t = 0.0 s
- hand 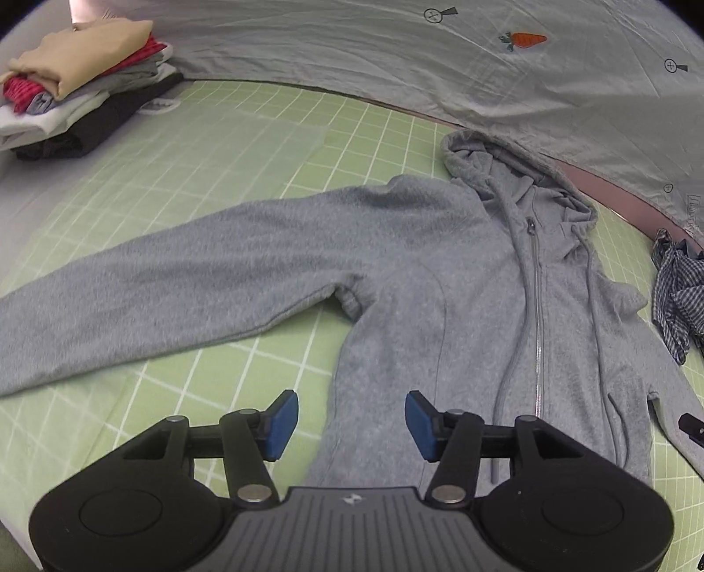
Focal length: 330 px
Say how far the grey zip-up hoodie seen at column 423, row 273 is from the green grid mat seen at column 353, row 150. 8.4 inches
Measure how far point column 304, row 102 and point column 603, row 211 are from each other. 23.3 inches
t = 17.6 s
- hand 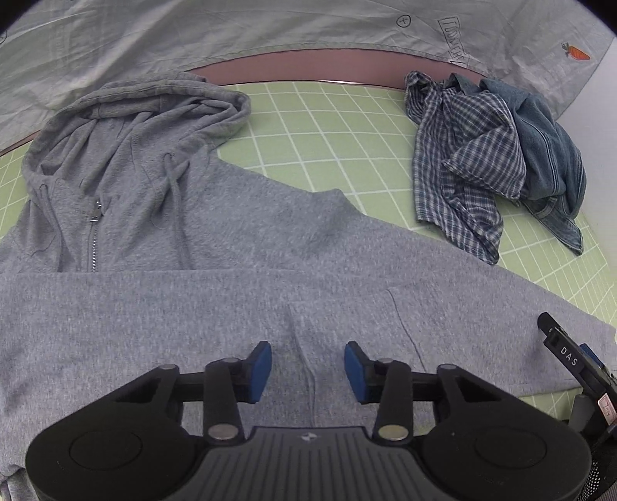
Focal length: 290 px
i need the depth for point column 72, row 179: 7.8 inches
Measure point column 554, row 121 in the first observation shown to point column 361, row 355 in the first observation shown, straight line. 21.0 inches
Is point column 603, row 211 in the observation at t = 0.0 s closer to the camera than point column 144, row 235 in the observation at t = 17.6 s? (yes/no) no
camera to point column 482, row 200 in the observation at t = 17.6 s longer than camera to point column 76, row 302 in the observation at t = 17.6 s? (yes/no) yes
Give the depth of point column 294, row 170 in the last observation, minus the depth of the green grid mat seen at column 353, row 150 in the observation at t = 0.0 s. -5.0 inches
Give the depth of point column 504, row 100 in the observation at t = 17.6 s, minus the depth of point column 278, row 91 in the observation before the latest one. -7.8 inches
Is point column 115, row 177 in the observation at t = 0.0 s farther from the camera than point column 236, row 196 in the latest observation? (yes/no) yes
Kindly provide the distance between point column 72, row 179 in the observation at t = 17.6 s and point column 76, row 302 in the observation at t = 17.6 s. 5.7 inches
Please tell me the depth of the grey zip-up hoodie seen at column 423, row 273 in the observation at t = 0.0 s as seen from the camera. 11.0 inches
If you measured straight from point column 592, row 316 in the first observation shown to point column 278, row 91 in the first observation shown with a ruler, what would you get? 22.5 inches
